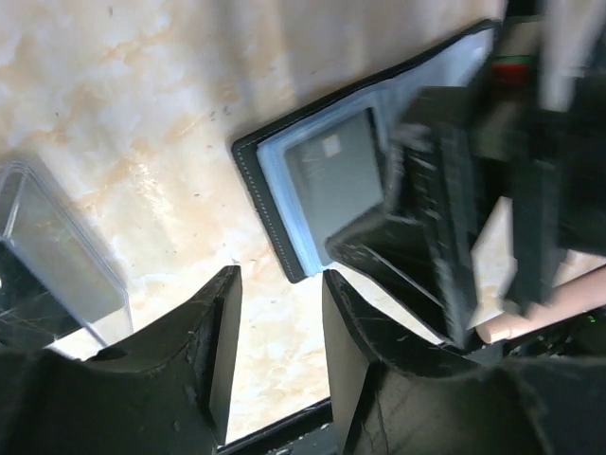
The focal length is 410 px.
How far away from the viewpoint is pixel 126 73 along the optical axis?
0.165 m

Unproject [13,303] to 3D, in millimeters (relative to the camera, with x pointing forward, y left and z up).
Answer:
(190, 141, -37)

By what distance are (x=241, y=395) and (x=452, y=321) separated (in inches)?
8.04

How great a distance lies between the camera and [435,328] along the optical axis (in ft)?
0.550

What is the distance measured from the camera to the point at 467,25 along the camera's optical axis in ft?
0.726

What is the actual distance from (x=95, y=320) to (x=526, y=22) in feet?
0.759

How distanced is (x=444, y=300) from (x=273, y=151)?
0.105 meters

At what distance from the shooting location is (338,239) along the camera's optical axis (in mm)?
195

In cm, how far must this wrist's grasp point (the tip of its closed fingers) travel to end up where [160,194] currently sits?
8.6

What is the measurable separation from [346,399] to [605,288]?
444mm

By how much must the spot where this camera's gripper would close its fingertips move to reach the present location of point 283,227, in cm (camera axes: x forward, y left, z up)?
(8.3, 0.2, 2.0)

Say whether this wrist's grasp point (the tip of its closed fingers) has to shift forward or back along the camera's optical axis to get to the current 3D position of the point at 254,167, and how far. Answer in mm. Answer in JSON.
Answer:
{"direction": "forward", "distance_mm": 57}

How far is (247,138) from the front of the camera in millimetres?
199

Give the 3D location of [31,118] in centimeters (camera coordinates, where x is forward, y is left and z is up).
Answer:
(15.8, 11.0, 4.4)

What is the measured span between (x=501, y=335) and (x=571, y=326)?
9.1 cm

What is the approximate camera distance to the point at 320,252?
0.248m

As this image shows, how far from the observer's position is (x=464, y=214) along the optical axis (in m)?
0.116

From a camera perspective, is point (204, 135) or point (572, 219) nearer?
point (572, 219)

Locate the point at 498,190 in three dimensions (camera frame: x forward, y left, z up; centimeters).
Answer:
(13.4, -6.2, 1.2)

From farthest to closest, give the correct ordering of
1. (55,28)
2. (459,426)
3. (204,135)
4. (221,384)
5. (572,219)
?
(204,135)
(55,28)
(572,219)
(221,384)
(459,426)

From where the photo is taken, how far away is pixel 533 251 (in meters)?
0.130

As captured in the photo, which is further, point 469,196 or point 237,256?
point 237,256

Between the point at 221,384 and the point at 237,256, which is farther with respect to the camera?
the point at 237,256

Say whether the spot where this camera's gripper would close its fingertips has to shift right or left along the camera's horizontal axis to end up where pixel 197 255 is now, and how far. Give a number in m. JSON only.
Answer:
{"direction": "left", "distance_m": 0.050}

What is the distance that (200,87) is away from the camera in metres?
0.180

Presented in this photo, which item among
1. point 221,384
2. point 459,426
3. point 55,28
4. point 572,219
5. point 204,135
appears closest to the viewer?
point 459,426

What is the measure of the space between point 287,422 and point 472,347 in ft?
0.655
